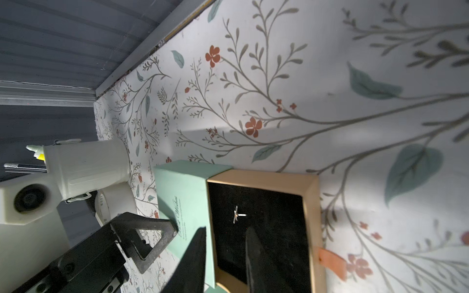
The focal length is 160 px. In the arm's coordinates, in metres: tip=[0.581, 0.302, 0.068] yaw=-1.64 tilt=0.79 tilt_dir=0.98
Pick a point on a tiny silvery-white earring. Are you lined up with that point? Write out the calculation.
Tiny silvery-white earring: at (237, 215)
Spot straight below the gripper: (257, 215)
Gap right in the image: about -0.016 m
Gap up in the image: about -0.003 m
Image right, in the arm's axes = (cos(yaw), sin(yaw)) = (cos(-1.64), sin(-1.64)) = (-0.069, -0.998)
Image up, in the arm's axes = (-sin(yaw), cos(yaw)) = (0.998, -0.069)
Move = gap right * image right + gap up * image up = -0.016 * (-0.069, -0.998) + (-0.003) * (0.998, -0.069) = (-0.002, 0.016) m
Target = tip + move = (0.581, 0.302) + (-0.002, 0.016) = (0.579, 0.318) m
Length of the move = sqrt((-0.002)^2 + 0.016^2) = 0.016 m
Lined up (within 0.02 m)? 0.016 < 0.02, so yes
